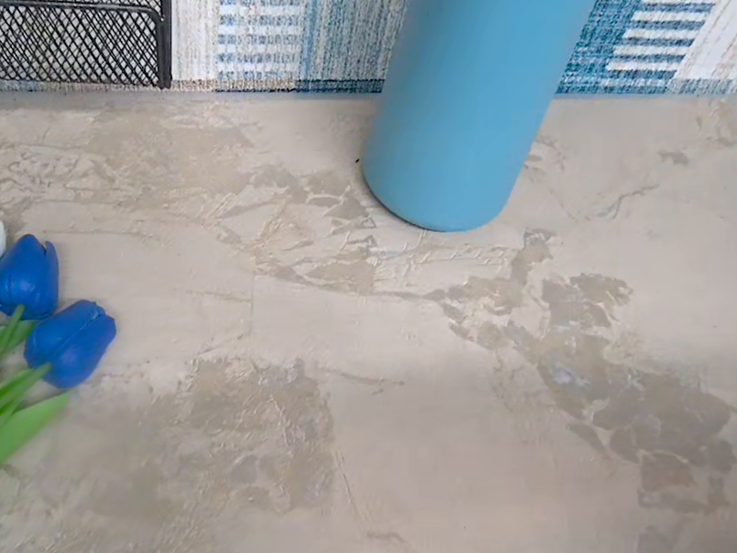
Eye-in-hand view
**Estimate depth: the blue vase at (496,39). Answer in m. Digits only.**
0.327

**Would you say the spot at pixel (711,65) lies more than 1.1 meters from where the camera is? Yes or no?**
No

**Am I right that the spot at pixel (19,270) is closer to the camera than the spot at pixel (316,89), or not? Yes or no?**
Yes

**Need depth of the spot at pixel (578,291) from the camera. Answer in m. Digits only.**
0.410

